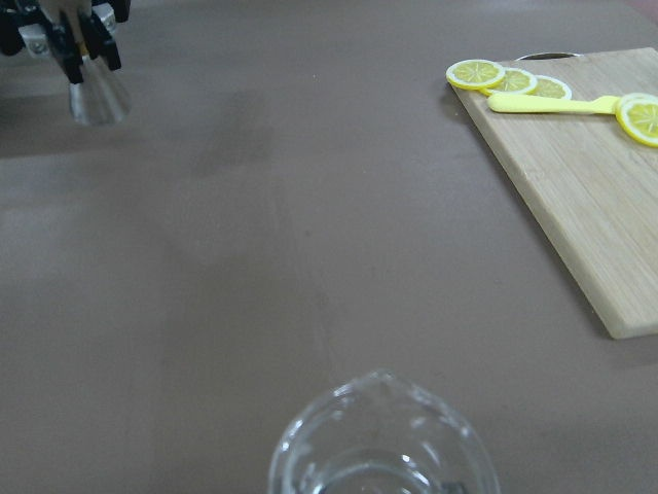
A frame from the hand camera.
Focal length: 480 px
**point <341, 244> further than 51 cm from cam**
no

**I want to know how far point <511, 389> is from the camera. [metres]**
0.283 m

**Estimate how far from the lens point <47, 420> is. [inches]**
10.7 in

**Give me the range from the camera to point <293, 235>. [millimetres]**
368 mm

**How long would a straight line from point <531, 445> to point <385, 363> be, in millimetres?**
91 mm

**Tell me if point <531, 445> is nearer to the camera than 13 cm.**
no

